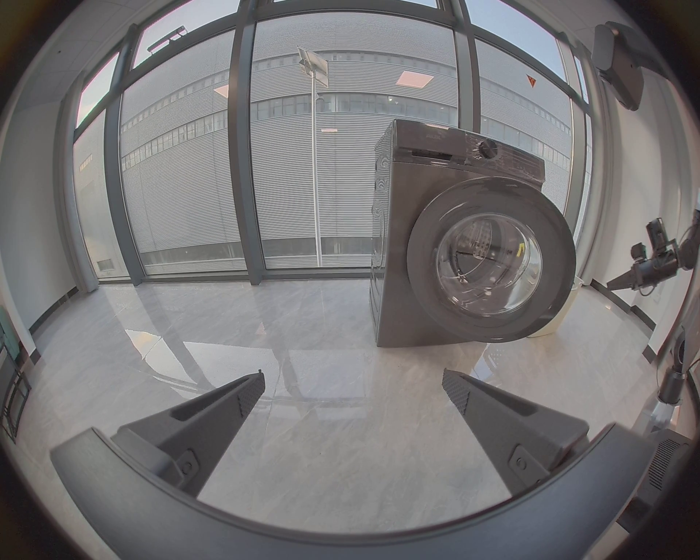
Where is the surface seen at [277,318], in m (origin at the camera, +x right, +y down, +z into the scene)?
(-0.391, 0.219, 0.978)

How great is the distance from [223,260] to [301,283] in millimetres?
696

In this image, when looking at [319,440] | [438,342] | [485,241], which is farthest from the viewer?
[438,342]

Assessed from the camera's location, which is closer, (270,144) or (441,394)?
(441,394)

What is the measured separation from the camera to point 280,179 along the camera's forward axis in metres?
1.120

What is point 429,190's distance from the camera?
1.611ft

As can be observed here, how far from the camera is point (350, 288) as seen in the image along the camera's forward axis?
1.281 meters

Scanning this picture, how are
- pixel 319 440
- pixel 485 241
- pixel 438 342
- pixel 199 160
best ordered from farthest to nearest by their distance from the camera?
1. pixel 199 160
2. pixel 438 342
3. pixel 485 241
4. pixel 319 440

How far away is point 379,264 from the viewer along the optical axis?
730 mm

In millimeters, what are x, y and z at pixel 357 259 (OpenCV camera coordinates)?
(59, -144, 1407)

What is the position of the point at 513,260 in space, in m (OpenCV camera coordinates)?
(0.640, -0.072, 0.591)

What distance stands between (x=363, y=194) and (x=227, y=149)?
3.177 ft

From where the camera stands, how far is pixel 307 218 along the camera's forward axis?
1.255 metres

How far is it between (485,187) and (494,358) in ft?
2.412

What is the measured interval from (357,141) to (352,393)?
1336 millimetres

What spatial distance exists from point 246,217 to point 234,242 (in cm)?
29.6

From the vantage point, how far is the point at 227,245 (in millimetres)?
1285

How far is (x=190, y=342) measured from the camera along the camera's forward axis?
762 mm

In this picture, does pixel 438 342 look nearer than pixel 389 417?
No

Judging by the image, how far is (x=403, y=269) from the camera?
1.993ft

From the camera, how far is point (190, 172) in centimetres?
99.3

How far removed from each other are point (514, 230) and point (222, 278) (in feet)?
6.031

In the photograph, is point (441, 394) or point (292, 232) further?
point (292, 232)
